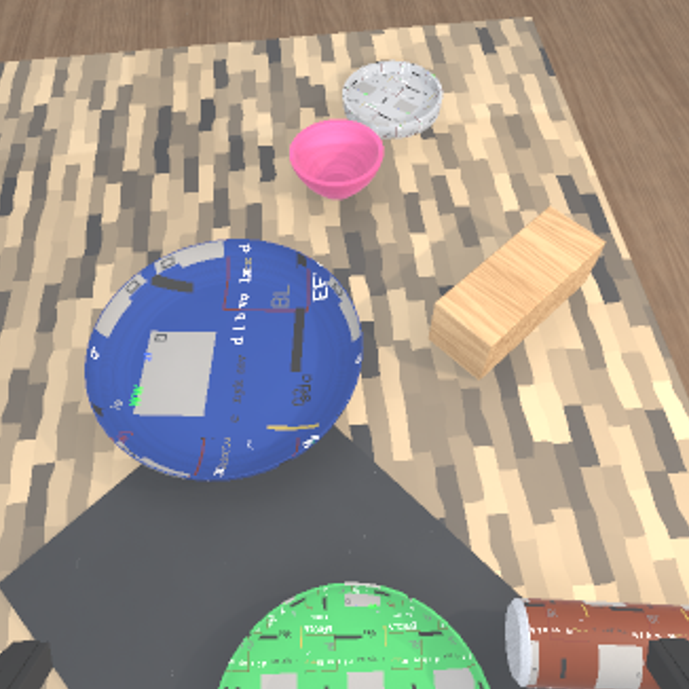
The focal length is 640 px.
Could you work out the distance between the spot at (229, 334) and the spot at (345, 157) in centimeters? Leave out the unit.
23

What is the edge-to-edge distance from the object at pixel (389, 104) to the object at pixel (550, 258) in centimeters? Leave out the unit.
19

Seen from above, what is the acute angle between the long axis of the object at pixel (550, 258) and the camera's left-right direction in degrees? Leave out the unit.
43

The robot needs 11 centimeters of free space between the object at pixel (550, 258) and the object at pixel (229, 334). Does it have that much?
nope

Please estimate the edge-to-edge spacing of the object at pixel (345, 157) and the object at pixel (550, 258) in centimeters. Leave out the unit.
15

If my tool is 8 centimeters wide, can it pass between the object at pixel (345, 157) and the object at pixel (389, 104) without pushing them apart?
nope

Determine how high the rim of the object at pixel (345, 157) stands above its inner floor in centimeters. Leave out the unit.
4

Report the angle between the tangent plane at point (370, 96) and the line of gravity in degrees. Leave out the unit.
90

